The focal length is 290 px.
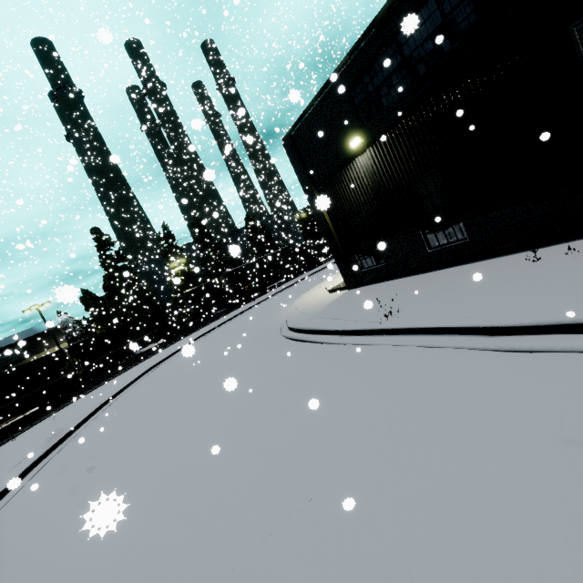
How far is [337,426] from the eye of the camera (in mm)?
4746

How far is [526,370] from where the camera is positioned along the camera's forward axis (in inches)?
159

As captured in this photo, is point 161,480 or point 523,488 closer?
point 523,488

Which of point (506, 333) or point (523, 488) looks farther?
point (506, 333)

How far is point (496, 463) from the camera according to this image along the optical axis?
9.80 feet

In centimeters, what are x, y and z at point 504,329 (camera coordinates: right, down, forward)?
(359, 64, 492)

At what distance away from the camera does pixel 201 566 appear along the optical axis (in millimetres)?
3377

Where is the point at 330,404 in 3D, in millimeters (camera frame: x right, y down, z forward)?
(735, 2135, 5531)

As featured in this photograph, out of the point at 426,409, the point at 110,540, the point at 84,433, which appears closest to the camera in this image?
the point at 426,409

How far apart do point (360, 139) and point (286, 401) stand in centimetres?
936

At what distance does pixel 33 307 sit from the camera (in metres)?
30.4

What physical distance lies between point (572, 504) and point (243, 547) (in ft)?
10.6

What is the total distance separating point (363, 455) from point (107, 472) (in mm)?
6715

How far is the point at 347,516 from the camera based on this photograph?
3162mm

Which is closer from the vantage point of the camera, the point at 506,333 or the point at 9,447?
the point at 506,333

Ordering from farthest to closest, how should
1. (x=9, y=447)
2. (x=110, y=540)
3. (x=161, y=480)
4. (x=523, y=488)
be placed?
(x=9, y=447), (x=161, y=480), (x=110, y=540), (x=523, y=488)

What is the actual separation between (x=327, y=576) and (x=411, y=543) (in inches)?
32.5

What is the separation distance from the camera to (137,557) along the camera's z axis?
397 centimetres

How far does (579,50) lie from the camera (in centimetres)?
597

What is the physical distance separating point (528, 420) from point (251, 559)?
11.3ft

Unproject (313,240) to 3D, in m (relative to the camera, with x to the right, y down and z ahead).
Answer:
(3.59, -8.12, 46.84)

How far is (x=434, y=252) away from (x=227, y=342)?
486 inches

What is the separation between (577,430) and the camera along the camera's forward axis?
9.63 ft
